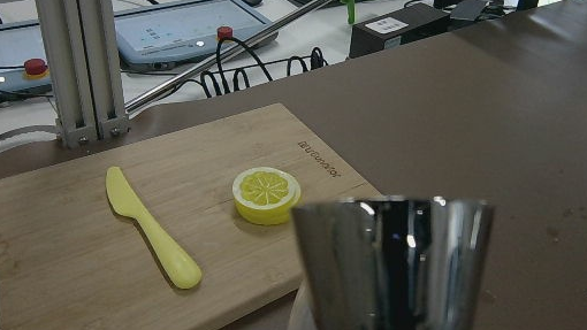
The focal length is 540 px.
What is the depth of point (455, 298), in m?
0.134
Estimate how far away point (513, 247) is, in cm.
51.6
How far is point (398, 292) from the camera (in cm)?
13.3
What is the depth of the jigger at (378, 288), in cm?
14.1
